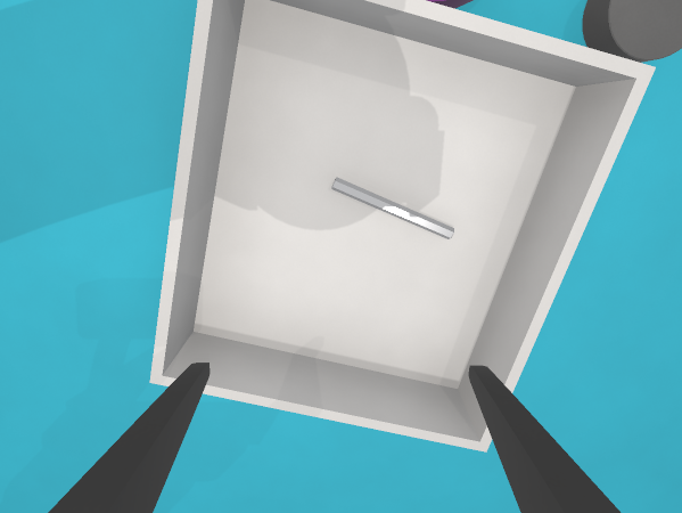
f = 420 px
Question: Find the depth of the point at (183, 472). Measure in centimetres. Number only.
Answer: 27.1

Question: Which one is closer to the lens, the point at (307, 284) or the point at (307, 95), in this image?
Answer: point at (307, 95)

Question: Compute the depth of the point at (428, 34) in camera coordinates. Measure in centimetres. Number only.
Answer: 17.2

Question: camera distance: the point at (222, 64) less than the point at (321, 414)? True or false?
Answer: true

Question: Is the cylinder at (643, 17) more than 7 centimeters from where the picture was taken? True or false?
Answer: true

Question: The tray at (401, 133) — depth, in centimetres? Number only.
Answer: 20.2

